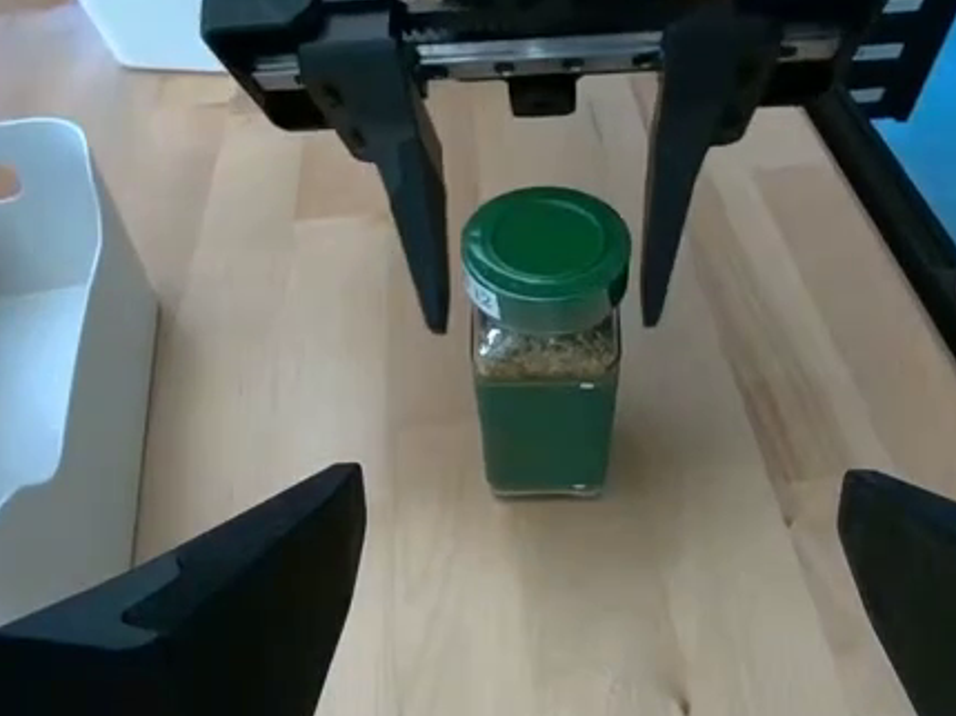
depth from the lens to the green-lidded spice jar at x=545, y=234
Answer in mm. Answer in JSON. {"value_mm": 188}
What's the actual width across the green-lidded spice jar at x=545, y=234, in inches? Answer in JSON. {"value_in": 1.6}
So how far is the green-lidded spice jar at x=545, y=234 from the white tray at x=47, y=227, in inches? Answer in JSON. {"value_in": 9.4}
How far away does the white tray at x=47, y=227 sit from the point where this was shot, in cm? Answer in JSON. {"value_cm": 30.4}
